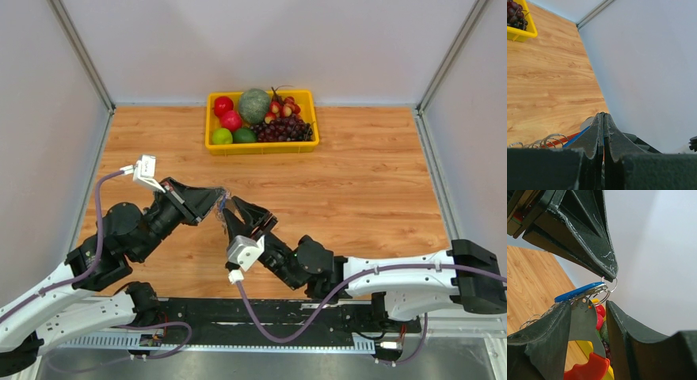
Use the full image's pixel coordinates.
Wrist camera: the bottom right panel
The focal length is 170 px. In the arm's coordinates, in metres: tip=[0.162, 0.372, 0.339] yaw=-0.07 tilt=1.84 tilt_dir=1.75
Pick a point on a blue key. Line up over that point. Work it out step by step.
Blue key: pixel (580, 294)
Spot straight below the gripper: (583, 304)
Gap right in the image ≈ -0.008 m
Gap up in the image ≈ 0.001 m
Image right, in the arm's axes = (cos(yaw), sin(yaw)) = (cos(-0.07), sin(-0.07)) = (0.998, -0.070)
Image up, in the arm's axes = (-sin(yaw), cos(yaw)) = (0.070, 0.998)
Move = gap right × image right + gap up × image up = -0.008 × (0.998, -0.070) + 0.001 × (0.070, 0.998) = (-0.008, 0.002) m
New position = tip + move = (0.162, 0.372) + (-0.008, 0.002) = (0.154, 0.374) m
Distance to move = √((-0.008)² + 0.002²) = 0.008 m
Lined up before moving (within 0.02 m)? 0.008 < 0.02, so yes
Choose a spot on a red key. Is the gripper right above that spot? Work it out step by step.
Red key: pixel (582, 325)
Spot straight below the gripper: (583, 304)
Gap right in the image ≈ 0.012 m
Gap up in the image ≈ -0.004 m
Image right, in the arm's axes = (cos(yaw), sin(yaw)) = (cos(-0.07), sin(-0.07)) = (0.998, -0.070)
Image up, in the arm's axes = (-sin(yaw), cos(yaw)) = (0.070, 0.998)
Move = gap right × image right + gap up × image up = 0.012 × (0.998, -0.070) + (-0.004) × (0.070, 0.998) = (0.012, -0.005) m
New position = tip + move = (0.162, 0.372) + (0.012, -0.005) = (0.174, 0.367) m
Distance to move = √(0.012² + (-0.005)²) = 0.013 m
Lined up (within 0.02 m)? 0.013 < 0.02, so yes
